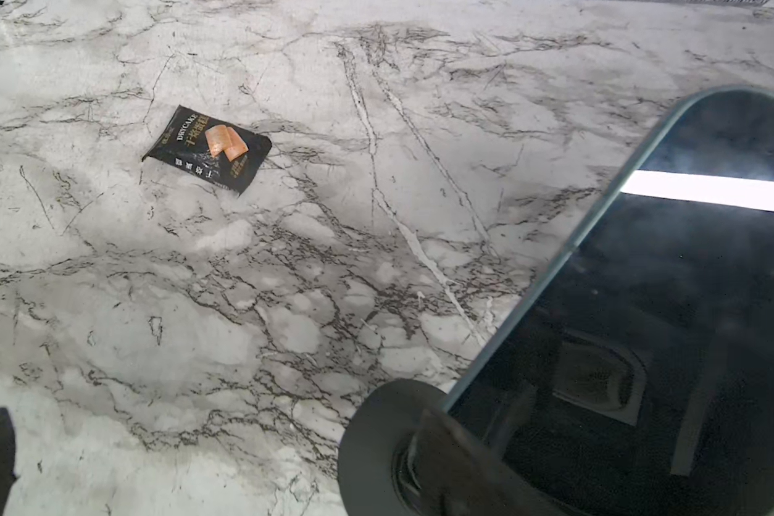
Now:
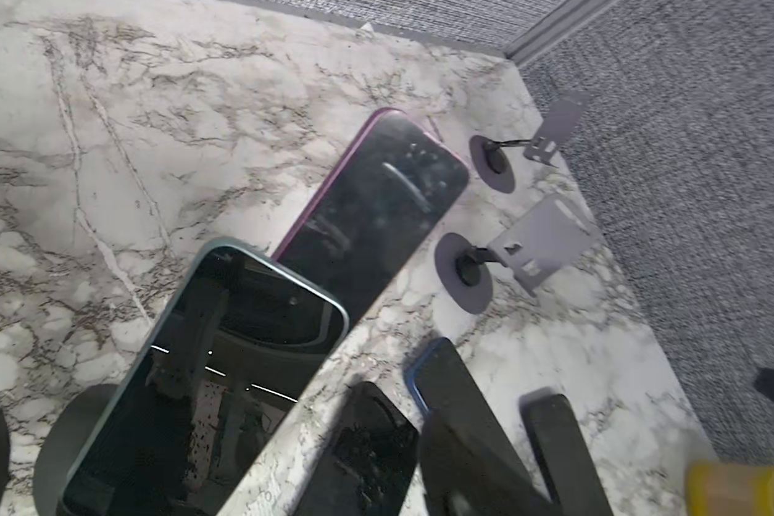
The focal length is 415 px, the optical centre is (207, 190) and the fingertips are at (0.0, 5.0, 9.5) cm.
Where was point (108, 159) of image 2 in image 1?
[406, 146]
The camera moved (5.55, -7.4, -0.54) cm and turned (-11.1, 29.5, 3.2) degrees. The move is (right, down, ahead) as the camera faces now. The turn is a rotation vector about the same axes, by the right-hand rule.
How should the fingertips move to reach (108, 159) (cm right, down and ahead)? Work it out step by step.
Same point in image 1: (406, 146)
Lens distortion: small
Without the rotation = (406, 146) rotated by (11.1, -29.5, -3.2) degrees = (177, 64)
Parallax in y = 64 - 159 = -95 px
Pixels from centre = 64 - 190 = -126 px
Depth = (focal length * move down - pixels from centre * move ahead) / parallax = (415 * (-7.4) - (-126) * (-0.54)) / (-95) = (-3071 - 68.04) / (-95) = -3139.04 / (-95) = 33.0 cm
Right of the camera = (x - centre x) * depth / focal length = (108 - 207) * 33.0 / 415 = -7.9 cm
Down from the camera = (y - centre y) * depth / focal length = (159 - 190) * 33.0 / 415 = -2.5 cm
From the fingertips = (right, down, depth) - fingertips = (-7.9, -2.5, 33.0) - (0.0, 5.0, 9.5) = (-7.9, -7.5, 23.5) cm
If I closed now, would that point be between the fingertips? no
